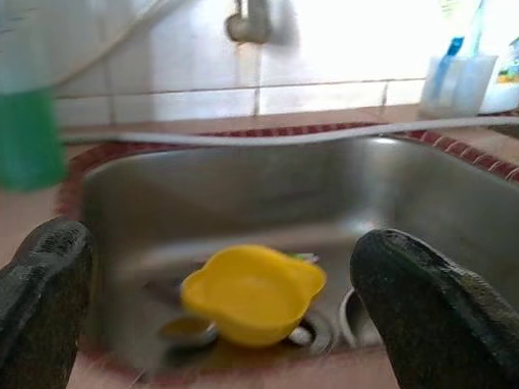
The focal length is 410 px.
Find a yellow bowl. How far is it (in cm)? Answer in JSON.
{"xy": [256, 291], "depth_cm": 41.6}
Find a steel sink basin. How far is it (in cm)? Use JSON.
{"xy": [406, 187], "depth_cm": 48.8}
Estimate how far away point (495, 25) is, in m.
0.50
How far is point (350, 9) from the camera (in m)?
0.51
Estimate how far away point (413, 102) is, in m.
0.58
